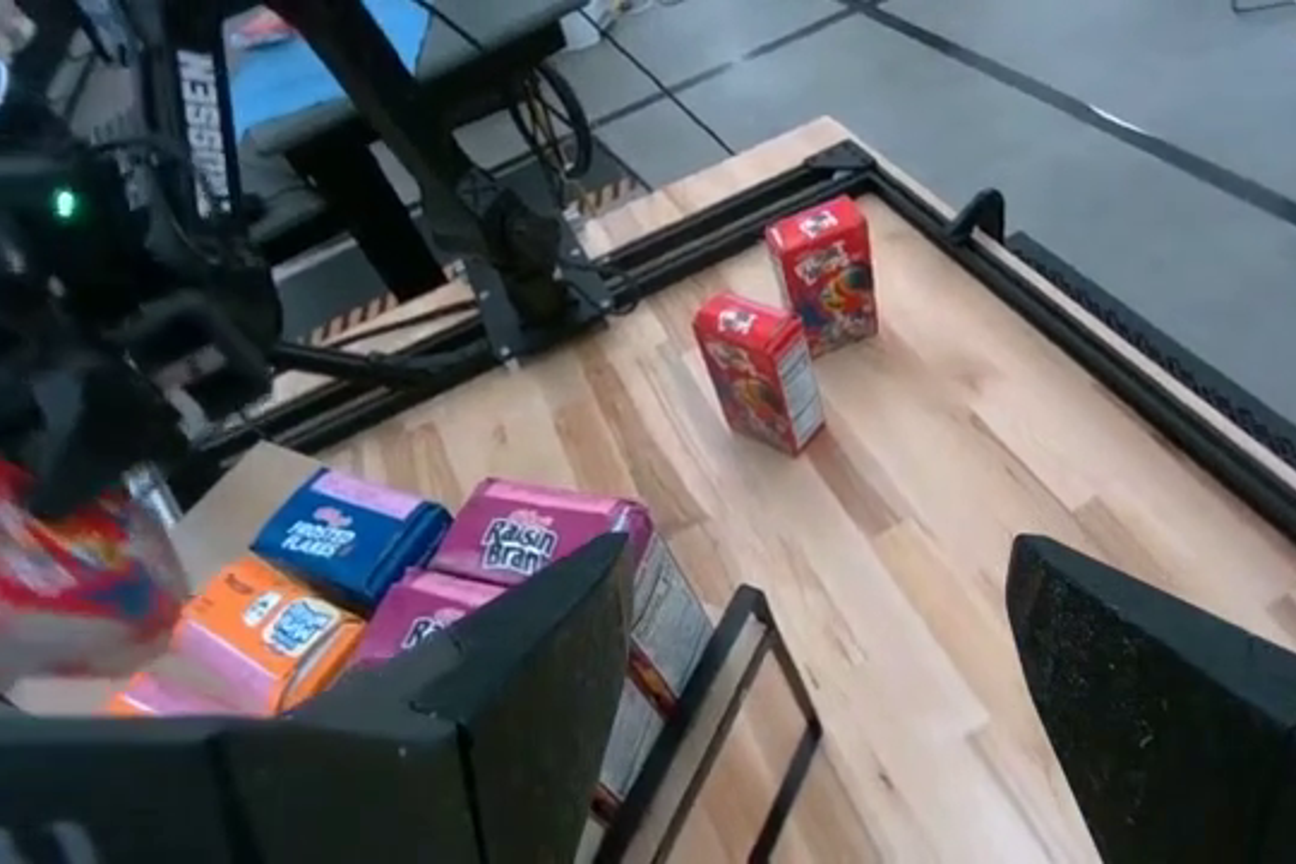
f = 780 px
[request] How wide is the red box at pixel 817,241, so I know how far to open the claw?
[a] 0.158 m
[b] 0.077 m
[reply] b
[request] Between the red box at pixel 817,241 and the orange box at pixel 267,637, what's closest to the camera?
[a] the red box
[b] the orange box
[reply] b
